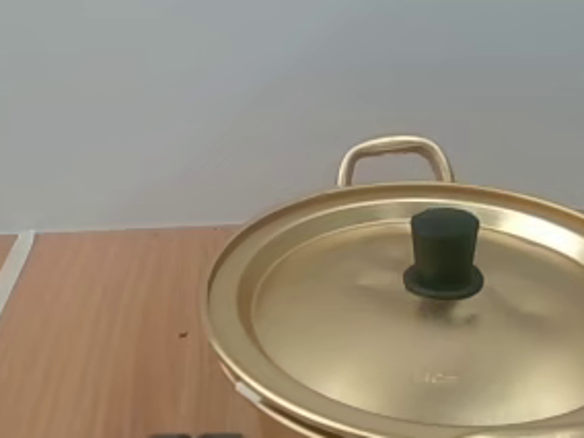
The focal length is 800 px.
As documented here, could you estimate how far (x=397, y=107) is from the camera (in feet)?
1.540

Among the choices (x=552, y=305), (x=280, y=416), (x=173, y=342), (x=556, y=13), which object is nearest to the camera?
(x=280, y=416)

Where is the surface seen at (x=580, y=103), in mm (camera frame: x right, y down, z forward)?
(168, -67, 472)

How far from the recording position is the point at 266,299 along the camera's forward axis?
28.7 cm

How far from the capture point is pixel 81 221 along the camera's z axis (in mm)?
495

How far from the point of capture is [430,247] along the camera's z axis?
10.50 inches

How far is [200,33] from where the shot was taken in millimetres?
445

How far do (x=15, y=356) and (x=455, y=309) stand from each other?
221mm

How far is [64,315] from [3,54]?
15.1 centimetres

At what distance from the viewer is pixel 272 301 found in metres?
0.285

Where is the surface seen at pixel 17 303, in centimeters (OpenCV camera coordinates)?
(-14.6, 4.5, 42.2)

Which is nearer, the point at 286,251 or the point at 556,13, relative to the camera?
the point at 286,251

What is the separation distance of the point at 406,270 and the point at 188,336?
14.5 centimetres

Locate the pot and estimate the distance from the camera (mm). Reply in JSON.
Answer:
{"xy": [451, 387], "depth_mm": 238}

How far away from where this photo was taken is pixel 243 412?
1.111 ft

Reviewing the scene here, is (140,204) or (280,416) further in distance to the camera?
(140,204)

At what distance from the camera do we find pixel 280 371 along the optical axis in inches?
9.86

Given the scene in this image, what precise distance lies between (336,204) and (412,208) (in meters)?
0.033
